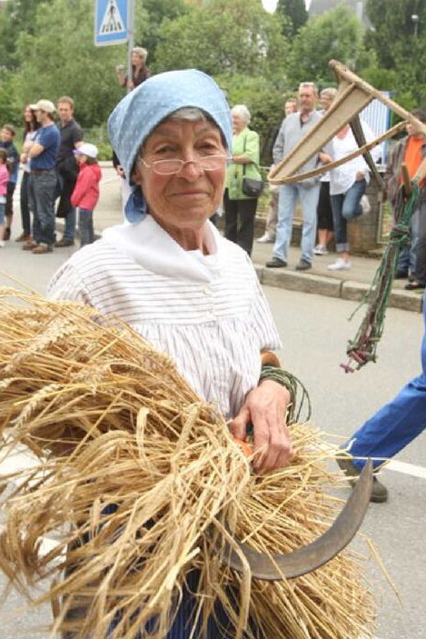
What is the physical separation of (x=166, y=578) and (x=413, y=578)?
2.65 meters

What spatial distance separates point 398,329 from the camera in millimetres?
8393

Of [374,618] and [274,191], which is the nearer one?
[374,618]

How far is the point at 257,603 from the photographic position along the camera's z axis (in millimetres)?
1812

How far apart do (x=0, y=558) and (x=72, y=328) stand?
0.41 meters

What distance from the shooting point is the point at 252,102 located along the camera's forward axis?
55.6ft

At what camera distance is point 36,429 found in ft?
5.62

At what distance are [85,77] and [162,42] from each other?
19223 millimetres

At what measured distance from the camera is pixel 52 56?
4933cm

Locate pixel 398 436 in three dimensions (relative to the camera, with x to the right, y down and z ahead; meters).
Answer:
(0.85, 0.54, 4.52)

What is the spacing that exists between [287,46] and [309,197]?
2047 inches

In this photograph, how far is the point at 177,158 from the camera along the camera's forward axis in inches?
77.4

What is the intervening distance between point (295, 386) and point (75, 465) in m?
0.69

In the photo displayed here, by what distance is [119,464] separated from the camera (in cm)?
160

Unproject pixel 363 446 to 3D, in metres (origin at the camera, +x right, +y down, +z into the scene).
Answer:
(0.70, 0.59, 4.60)

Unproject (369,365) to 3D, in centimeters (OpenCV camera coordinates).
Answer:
(112, 33, 711)

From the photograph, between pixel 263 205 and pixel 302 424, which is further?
pixel 263 205

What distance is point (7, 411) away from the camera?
1.73 metres

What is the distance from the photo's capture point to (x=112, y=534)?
5.16 ft

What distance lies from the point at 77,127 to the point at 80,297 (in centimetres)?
1053

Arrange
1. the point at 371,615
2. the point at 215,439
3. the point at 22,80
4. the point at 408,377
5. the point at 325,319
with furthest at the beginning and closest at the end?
the point at 22,80
the point at 325,319
the point at 408,377
the point at 371,615
the point at 215,439

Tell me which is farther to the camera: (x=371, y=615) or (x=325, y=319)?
(x=325, y=319)

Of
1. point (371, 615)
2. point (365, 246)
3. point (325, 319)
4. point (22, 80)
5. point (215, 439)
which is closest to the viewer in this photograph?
point (215, 439)
